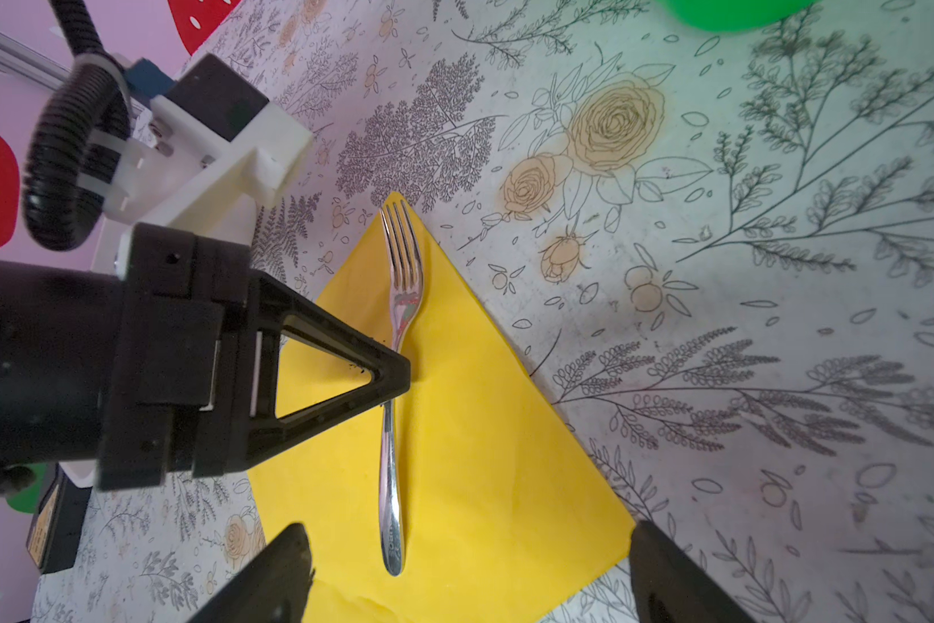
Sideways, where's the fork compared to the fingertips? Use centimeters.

left: 3.2

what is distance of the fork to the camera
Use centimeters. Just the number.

20.9

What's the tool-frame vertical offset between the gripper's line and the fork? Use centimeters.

up: 2.2

